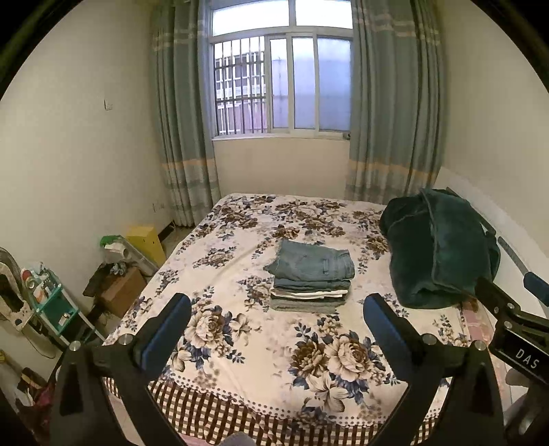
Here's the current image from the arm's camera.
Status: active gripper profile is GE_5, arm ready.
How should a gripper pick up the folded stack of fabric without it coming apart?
Support it from underneath
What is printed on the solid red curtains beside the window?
The curtains are grey-green, not red
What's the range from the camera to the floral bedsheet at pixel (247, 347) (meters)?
0.72 m
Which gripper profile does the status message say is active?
The active gripper profile is GE_5.
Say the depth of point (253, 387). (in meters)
0.57 m
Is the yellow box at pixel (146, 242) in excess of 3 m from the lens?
no
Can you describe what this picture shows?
A robot gripper's black fingers are in front of a bed with a patterned cover and folded fabric on it, in a room with a tall curtained window.
